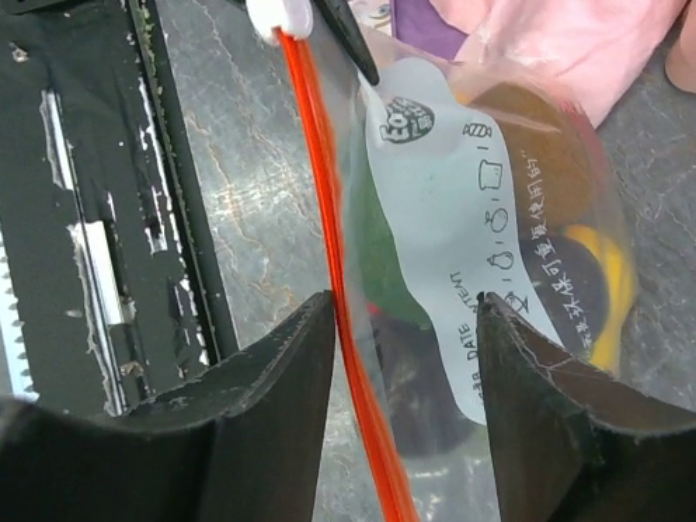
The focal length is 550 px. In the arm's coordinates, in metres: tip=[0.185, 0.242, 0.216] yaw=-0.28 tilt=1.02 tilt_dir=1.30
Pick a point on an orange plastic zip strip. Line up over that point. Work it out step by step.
Orange plastic zip strip: pixel (322, 138)
Where the gripper would land: (406, 300)
Offset right in the picture ~ -0.020 m
Offset up in the picture ~ 0.041 m
Picture right, in the arm's axes = (cos(yaw), sin(yaw)) = (cos(-0.28), sin(-0.28)) = (0.961, -0.276)
Picture up, in the arm's axes = (-sin(yaw), cos(yaw)) = (0.276, 0.961)
Move = offset right * picture right + offset up * picture up = -0.020 * (0.961, -0.276) + 0.041 * (0.276, 0.961) = (-0.008, 0.045) m
Target = tip + move = (0.185, 0.242) + (-0.008, 0.045) = (0.177, 0.287) m
Distance to move = sqrt((-0.008)**2 + 0.045**2) = 0.046 m
Lined up before moving (within 0.02 m)? 0.046 >= 0.02, so no
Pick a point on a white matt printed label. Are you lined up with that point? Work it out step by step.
White matt printed label: pixel (437, 155)
Where the gripper would land: (406, 300)
Offset right in the picture ~ 0.010 m
Offset up in the picture ~ 0.047 m
Picture right, in the arm's axes = (cos(yaw), sin(yaw)) = (cos(-0.28), sin(-0.28)) = (0.961, -0.276)
Picture up, in the arm's axes = (-sin(yaw), cos(yaw)) = (0.276, 0.961)
Move = offset right * picture right + offset up * picture up = 0.010 * (0.961, -0.276) + 0.047 * (0.276, 0.961) = (0.023, 0.042) m
Target = tip + move = (0.185, 0.242) + (0.023, 0.042) = (0.208, 0.284) m
Distance to move = sqrt(0.023**2 + 0.042**2) = 0.048 m
Lined up (within 0.02 m)? 0.048 >= 0.02, so no
